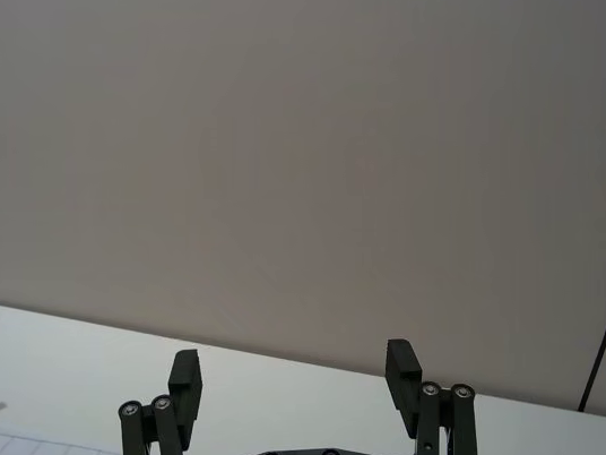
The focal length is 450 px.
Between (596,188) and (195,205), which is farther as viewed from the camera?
(195,205)

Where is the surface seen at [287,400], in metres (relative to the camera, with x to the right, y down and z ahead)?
(-0.014, 0.158, 0.402)

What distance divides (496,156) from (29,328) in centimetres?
49.0

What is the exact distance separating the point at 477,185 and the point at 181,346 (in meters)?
0.327

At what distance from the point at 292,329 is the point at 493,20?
314mm

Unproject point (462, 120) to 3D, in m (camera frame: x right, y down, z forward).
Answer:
(0.119, -0.079, 0.340)

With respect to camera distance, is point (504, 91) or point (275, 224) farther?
point (275, 224)

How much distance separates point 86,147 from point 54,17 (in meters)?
0.112

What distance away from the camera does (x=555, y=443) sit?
1.227 feet

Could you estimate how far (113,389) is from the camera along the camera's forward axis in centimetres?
39.7

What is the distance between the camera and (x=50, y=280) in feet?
1.616

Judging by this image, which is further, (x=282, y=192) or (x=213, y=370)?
(x=213, y=370)

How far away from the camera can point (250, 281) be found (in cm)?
43.9

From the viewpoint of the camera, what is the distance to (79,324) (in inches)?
18.91

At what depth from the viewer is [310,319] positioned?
1.447 ft

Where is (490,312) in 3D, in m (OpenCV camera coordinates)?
(0.164, 0.075, 0.396)

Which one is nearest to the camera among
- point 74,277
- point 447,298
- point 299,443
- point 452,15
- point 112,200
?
point 452,15

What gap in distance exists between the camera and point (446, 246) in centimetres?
38.1

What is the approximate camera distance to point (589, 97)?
1.037 feet

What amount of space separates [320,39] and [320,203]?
131 mm

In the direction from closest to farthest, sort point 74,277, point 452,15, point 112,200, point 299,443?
point 452,15, point 299,443, point 112,200, point 74,277

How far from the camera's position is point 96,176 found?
429mm

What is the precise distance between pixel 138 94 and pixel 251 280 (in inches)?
7.85
